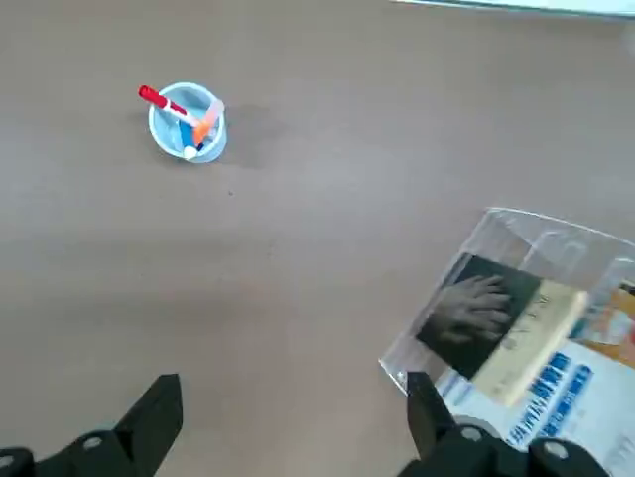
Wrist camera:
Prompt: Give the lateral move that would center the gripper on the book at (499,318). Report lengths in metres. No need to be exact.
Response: About 0.25m right.

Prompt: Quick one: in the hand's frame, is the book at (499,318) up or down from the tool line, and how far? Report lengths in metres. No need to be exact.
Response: Move 0.09m down.

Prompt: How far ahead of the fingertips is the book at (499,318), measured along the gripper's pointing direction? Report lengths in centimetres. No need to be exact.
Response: Close to 34cm.

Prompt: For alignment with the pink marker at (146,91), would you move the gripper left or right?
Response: The answer is left.

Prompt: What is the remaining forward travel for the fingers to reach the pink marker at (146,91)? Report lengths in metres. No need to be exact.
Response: Roughly 0.30m.

